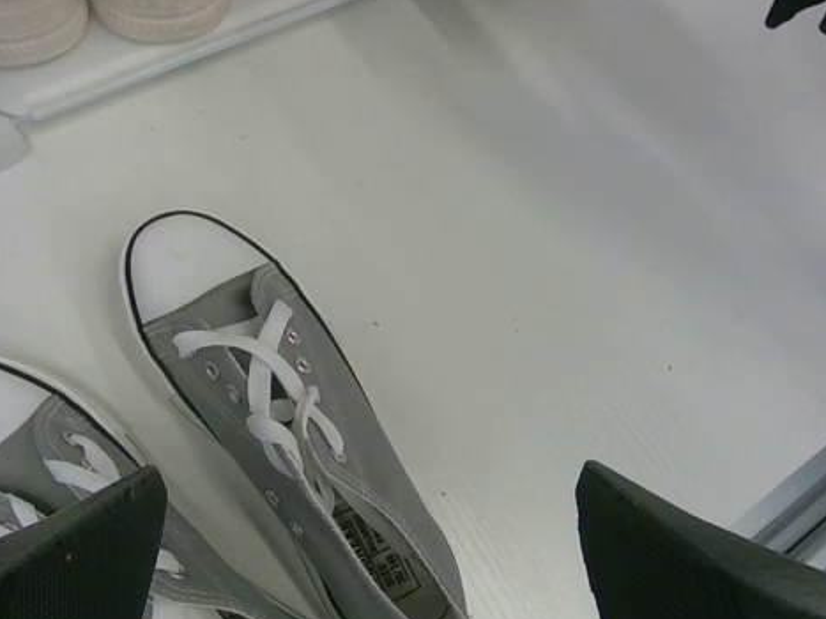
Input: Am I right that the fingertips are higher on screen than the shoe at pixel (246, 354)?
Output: No.
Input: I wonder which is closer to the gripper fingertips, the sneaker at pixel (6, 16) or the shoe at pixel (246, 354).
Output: The shoe.
